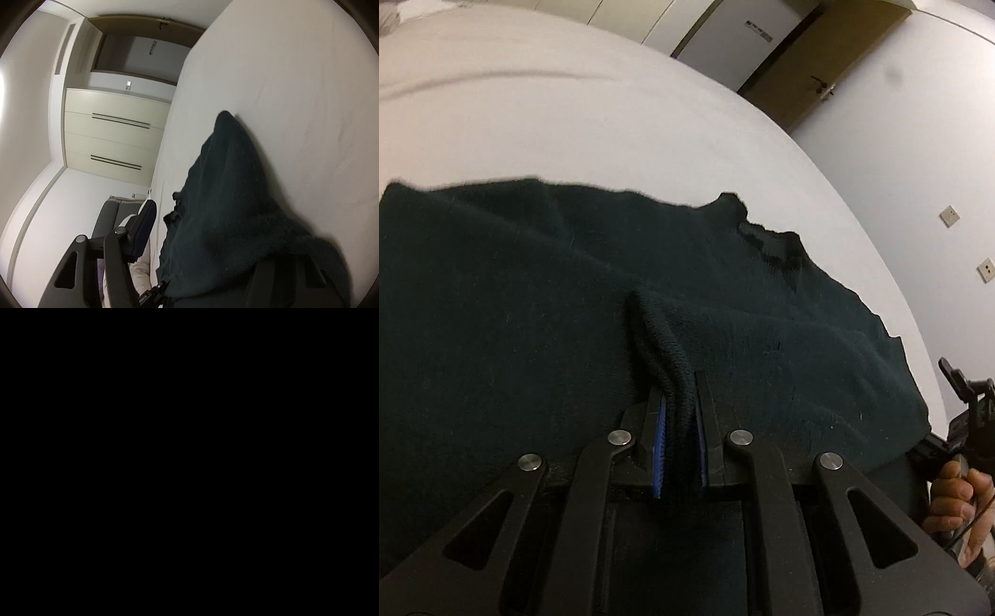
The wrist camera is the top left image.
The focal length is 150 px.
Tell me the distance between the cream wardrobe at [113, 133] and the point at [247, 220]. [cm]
242.6 centimetres.
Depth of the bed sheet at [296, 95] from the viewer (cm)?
7.1 centimetres.
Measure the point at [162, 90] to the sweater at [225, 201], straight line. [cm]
266.0 centimetres.
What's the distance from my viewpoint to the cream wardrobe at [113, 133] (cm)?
208.2 centimetres.
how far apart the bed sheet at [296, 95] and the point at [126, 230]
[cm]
14.0 centimetres.
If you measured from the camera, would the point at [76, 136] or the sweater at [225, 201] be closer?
The sweater at [225, 201].
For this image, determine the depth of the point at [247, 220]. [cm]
8.7 centimetres.
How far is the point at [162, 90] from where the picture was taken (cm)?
234.4 centimetres.
